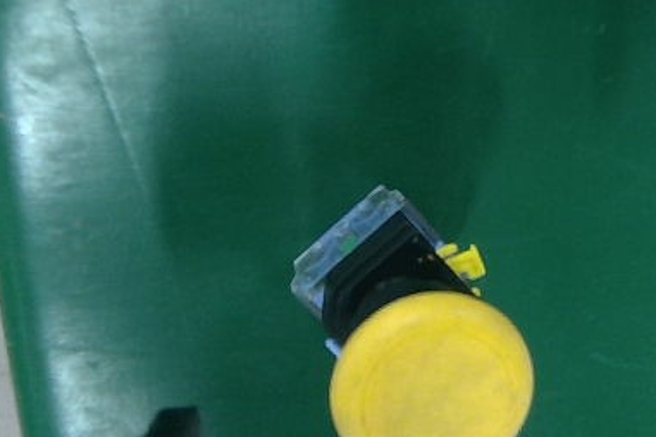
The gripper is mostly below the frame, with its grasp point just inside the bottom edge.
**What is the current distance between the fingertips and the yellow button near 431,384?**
0.8 centimeters

